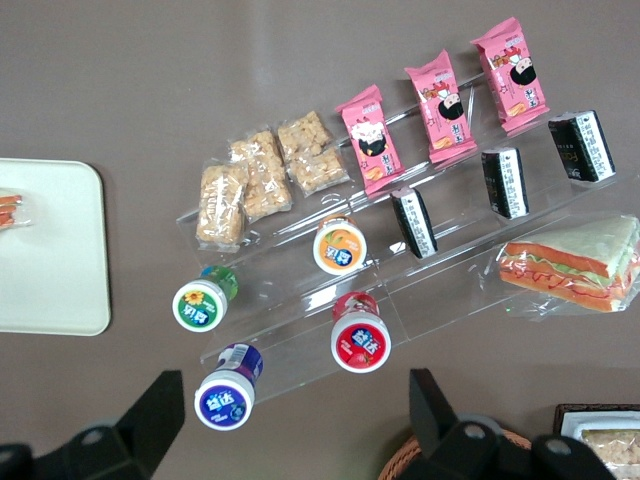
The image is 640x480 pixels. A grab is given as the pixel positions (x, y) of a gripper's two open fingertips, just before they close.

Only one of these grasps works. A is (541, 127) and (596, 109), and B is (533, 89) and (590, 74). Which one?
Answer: A

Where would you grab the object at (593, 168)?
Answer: [[546, 166], [611, 132]]

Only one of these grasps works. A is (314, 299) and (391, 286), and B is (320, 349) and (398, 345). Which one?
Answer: B

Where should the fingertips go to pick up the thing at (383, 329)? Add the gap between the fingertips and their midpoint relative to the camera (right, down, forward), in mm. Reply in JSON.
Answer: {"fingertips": [[321, 337], [396, 325]], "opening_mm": 75, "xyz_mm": [34, 90, 381]}

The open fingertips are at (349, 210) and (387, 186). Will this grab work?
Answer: No

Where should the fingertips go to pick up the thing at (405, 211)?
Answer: [[391, 228], [433, 214]]

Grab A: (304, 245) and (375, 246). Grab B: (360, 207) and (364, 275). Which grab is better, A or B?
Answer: A

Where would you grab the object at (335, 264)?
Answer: [[306, 247], [373, 241]]

